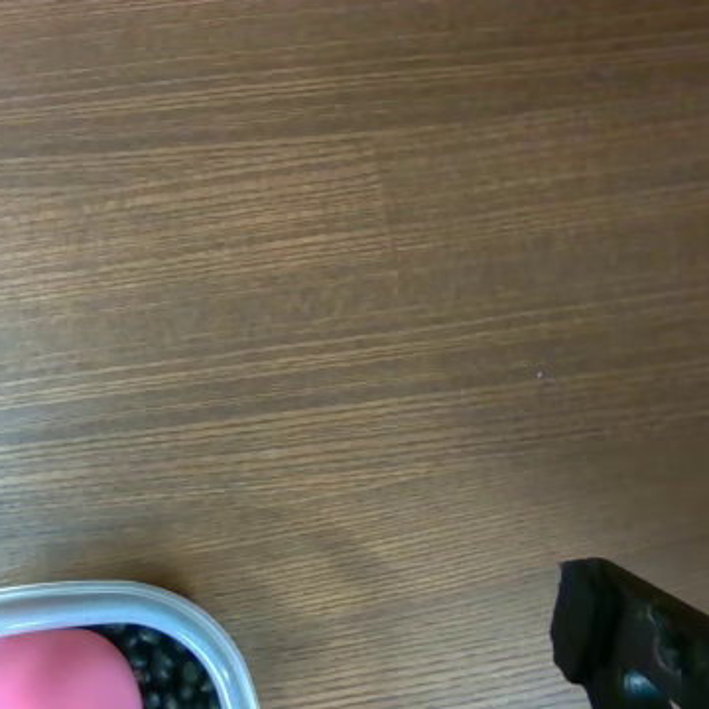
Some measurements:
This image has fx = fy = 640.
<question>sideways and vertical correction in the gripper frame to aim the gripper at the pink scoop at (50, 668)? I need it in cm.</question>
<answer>6.9 cm to the left, 10.4 cm down</answer>
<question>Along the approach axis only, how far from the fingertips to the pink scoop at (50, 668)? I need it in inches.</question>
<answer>approximately 2.7 in</answer>
